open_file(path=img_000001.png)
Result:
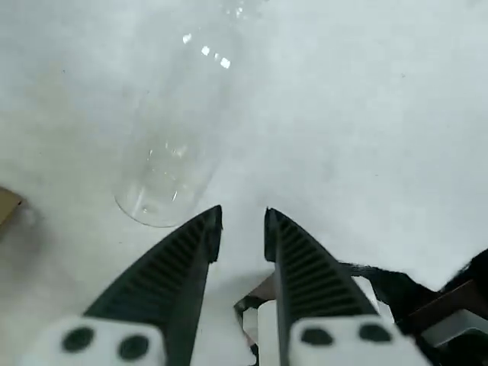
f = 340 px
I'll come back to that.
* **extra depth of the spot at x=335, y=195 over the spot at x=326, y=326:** 5 in
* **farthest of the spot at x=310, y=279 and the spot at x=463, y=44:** The spot at x=463, y=44
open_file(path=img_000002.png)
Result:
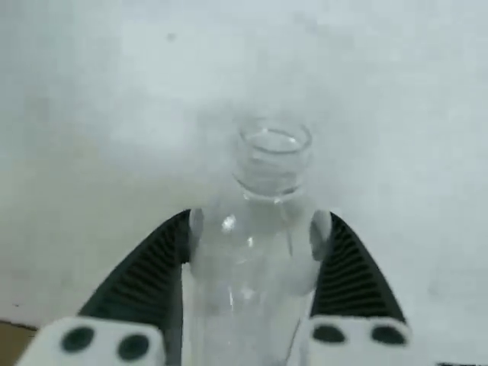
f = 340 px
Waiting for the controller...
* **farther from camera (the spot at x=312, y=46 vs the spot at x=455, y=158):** The spot at x=455, y=158
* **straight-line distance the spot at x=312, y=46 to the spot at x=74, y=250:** 5 in
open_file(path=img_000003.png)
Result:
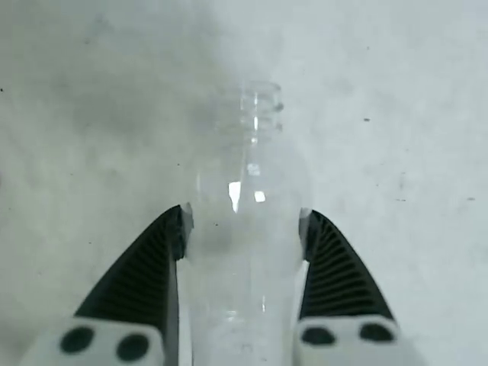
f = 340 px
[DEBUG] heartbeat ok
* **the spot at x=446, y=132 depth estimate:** 6 in
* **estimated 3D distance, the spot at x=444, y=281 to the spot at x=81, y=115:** 8 in
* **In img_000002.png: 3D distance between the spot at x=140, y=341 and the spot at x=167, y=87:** 3 in
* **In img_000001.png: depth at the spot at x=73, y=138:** 7 in
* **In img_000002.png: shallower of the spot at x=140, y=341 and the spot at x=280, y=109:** The spot at x=140, y=341
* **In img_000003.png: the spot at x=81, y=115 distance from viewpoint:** 6 in
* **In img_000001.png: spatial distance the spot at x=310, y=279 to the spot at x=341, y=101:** 4 in
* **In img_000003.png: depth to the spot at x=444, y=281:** 7 in
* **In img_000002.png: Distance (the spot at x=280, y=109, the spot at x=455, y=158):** 3 in
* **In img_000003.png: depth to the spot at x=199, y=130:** 6 in
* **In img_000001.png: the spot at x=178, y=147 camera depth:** 7 in
